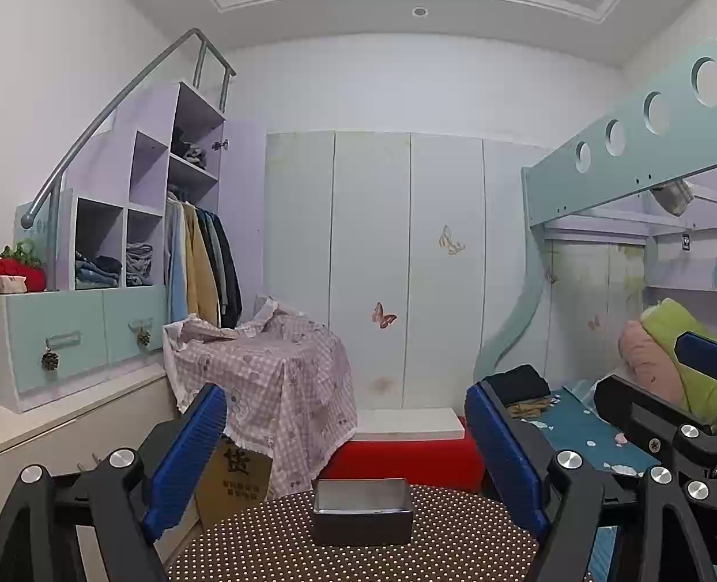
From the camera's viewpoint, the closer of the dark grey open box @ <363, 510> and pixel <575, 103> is the dark grey open box @ <363, 510>.
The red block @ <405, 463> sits 4.9 ft from the camera.
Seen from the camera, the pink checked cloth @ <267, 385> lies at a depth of 3.5 ft.
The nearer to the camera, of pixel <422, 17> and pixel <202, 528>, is pixel <202, 528>.
